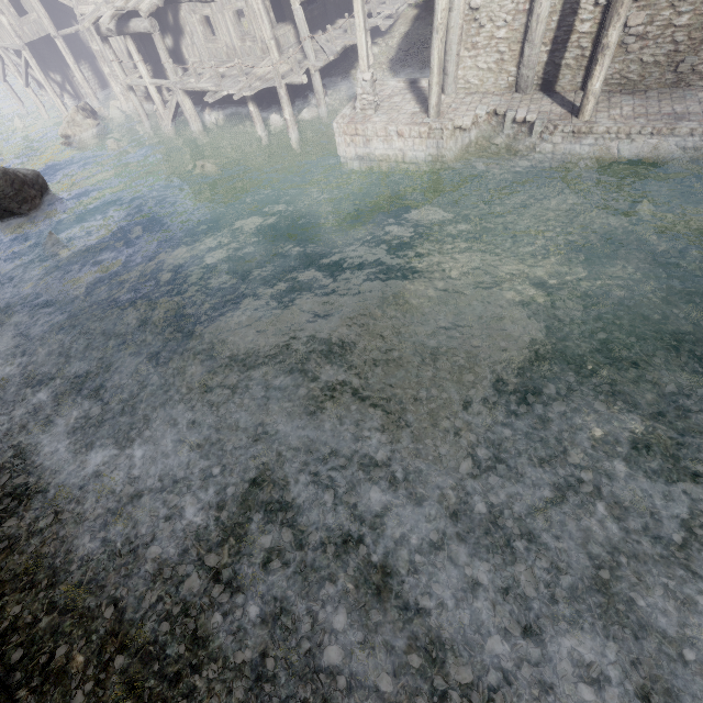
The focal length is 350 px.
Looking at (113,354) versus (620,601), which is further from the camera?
(113,354)

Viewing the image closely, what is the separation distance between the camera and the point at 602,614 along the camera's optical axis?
4.76 meters

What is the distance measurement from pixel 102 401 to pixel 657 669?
11.2m

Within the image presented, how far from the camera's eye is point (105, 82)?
28000 mm

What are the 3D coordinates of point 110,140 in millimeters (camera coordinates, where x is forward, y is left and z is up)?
(20766, 14244, 12492)

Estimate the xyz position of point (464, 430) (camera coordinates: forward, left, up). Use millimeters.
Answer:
(6820, -2185, -1524)

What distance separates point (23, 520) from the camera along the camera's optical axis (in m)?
6.61

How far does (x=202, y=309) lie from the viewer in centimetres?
1052

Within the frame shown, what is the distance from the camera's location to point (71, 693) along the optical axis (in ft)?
15.4

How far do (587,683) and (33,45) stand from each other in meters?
43.2

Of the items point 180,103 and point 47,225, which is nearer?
point 47,225

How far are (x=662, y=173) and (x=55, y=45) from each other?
3759cm

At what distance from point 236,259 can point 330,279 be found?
3.69 metres

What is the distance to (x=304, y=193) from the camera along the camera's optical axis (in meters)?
13.5

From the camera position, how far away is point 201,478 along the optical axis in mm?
6910

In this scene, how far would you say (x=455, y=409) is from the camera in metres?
7.07

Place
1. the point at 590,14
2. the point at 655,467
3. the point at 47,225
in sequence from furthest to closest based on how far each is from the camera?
the point at 47,225, the point at 590,14, the point at 655,467

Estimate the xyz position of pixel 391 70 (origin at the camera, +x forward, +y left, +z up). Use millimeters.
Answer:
(17875, -2039, 14272)

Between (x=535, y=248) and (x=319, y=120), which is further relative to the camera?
(x=319, y=120)

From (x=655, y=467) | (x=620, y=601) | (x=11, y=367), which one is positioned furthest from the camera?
(x=11, y=367)

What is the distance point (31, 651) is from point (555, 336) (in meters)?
10.7

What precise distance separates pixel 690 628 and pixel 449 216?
10.4 m

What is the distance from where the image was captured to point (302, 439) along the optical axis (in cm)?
721
